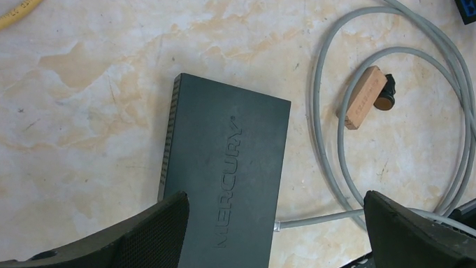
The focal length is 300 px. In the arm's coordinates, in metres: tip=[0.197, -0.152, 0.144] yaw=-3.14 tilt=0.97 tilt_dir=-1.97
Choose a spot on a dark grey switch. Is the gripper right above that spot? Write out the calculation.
Dark grey switch: pixel (224, 177)
Spot straight below the gripper: (209, 182)
Gap right in the picture ≈ 0.012 m
Gap up in the picture ≈ 0.004 m
Picture right, in the arm's axes = (cos(yaw), sin(yaw)) = (cos(-3.14), sin(-3.14)) = (-1.000, -0.002)
Picture up, in the arm's axes = (-sin(yaw), cos(yaw)) = (0.002, -1.000)
Move = gap right × picture right + gap up × picture up = 0.012 × (-1.000, -0.002) + 0.004 × (0.002, -1.000) = (-0.012, -0.004) m
Target = tip + move = (0.197, -0.152) + (-0.012, -0.004) = (0.185, -0.156) m
Distance to move = √((-0.012)² + (-0.004)²) = 0.013 m
Lined up (within 0.02 m)? 0.013 < 0.02, so yes
